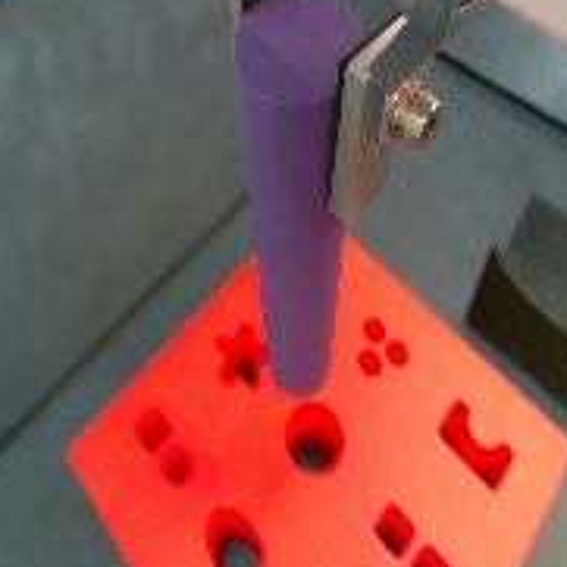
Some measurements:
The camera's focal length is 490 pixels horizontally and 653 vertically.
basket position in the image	no basket in view
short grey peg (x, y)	short grey peg not found
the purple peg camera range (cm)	14.4
